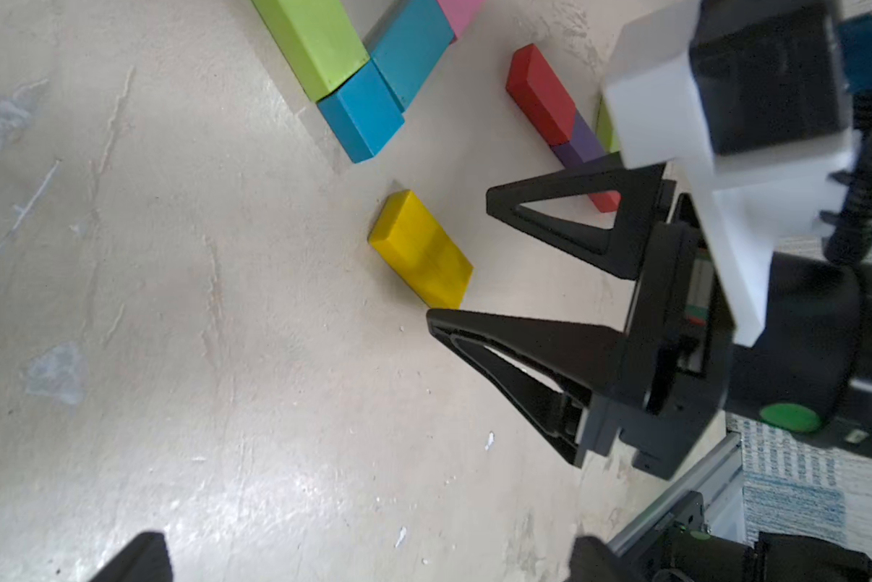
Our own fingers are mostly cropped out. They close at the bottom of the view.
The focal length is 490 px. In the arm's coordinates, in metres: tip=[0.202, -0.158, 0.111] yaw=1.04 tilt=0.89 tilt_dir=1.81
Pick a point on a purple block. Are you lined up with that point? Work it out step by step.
Purple block: pixel (578, 145)
Going straight down, the gripper lands at: (188, 466)
Offset right in the image ≈ 0.256 m
Offset up in the image ≈ 0.166 m
Image right, in the arm's axes = (cos(yaw), sin(yaw)) = (cos(1.04), sin(1.04)) = (0.506, 0.862)
Image up, in the arm's axes = (-sin(yaw), cos(yaw)) = (-0.862, 0.506)
Move = offset right × image right + offset up × image up = 0.256 × (0.506, 0.862) + 0.166 × (-0.862, 0.506) = (-0.014, 0.305) m
Goal = tip + move = (0.202, -0.158) + (-0.014, 0.305) = (0.188, 0.147) m
Distance to move = √((-0.014)² + 0.305²) = 0.305 m
Lined up (within 0.02 m)? 0.305 ≥ 0.02, so no
